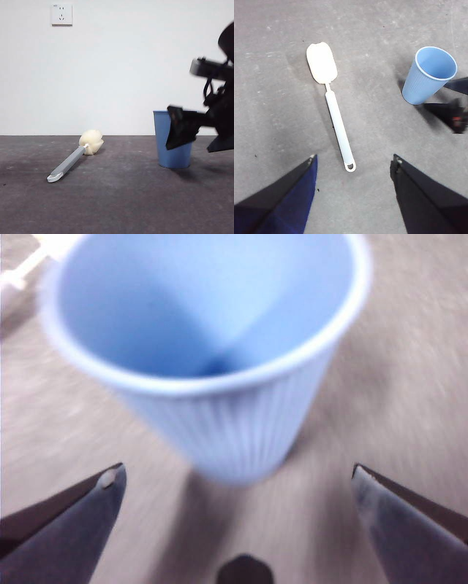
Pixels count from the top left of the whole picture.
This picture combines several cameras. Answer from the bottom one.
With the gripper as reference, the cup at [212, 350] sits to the left.
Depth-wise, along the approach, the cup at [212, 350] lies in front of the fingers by 0.027 meters.
